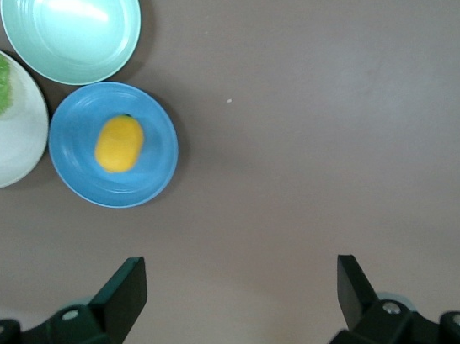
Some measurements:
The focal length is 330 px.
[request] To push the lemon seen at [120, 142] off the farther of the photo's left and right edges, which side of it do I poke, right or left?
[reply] left
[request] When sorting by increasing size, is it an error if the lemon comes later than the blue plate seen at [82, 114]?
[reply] yes
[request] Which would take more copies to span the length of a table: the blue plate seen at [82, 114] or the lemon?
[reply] the lemon
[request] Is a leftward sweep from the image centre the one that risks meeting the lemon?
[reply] yes
